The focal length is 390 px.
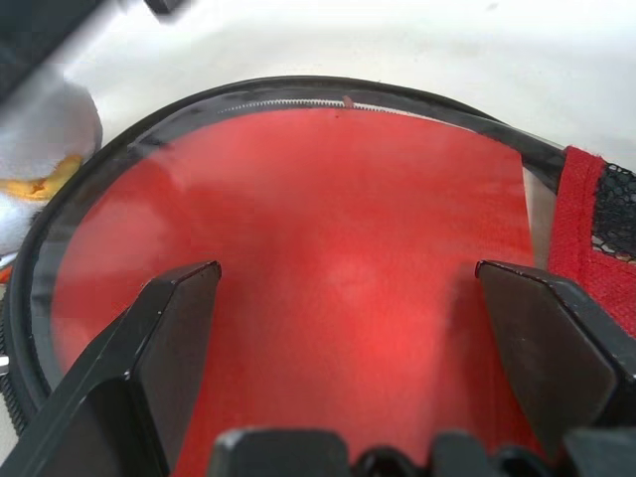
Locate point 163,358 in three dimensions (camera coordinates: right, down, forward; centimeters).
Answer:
(-2.6, 1.9, 6.5)

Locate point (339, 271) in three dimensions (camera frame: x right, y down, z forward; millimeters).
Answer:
(6, 8, 108)

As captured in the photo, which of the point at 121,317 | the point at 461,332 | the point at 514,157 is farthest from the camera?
the point at 514,157

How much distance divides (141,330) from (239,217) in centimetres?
6.1

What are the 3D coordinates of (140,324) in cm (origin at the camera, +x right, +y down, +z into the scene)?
(-3.0, 1.4, 6.5)

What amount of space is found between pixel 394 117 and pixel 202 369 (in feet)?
0.364

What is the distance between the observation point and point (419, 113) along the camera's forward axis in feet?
0.489

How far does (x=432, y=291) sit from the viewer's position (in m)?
0.104

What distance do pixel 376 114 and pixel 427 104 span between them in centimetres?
2.2

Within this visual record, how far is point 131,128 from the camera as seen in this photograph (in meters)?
0.143

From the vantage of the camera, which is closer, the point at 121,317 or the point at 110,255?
the point at 121,317

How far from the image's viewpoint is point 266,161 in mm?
134

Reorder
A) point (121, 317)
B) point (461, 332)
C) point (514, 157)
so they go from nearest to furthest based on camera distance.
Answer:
point (121, 317) → point (461, 332) → point (514, 157)

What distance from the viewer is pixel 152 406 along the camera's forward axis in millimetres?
61

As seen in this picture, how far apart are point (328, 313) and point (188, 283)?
3.8 centimetres

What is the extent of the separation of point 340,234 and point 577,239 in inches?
2.70

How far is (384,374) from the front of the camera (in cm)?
9.3

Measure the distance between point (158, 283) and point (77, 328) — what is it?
0.137 feet

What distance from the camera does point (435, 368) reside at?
93mm

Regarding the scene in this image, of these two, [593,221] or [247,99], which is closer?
[593,221]

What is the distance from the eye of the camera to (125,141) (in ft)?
0.454

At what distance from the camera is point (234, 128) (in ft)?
0.471

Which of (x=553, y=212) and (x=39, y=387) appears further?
(x=553, y=212)
